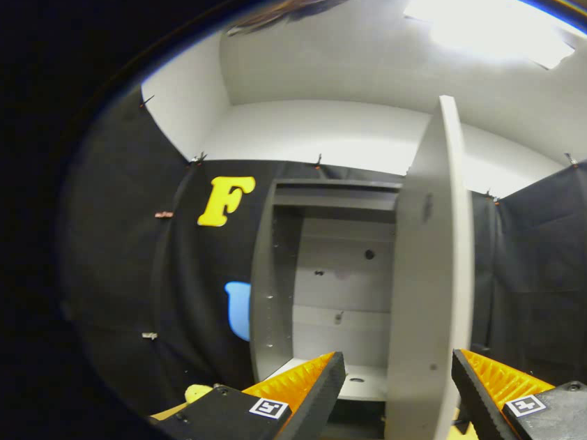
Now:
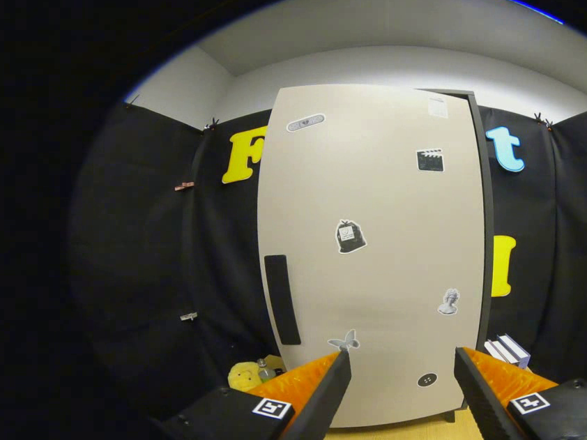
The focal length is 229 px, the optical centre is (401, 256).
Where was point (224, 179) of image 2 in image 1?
[200, 221]
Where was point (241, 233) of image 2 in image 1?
[209, 273]
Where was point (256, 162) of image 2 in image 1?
[232, 212]
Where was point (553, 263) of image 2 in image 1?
[482, 328]
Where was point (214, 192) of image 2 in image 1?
[189, 229]
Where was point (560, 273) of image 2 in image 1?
[487, 336]
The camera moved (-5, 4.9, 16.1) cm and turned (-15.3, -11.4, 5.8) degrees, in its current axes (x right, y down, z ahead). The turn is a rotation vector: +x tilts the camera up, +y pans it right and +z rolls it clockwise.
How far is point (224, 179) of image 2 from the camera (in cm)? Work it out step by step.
Same point in image 1: (200, 221)
Lens distortion: too large to triangulate
Depth ≈ 70.8 cm
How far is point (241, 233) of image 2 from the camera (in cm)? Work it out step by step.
Same point in image 1: (209, 273)
Lens distortion: too large to triangulate
Depth ≈ 74.8 cm
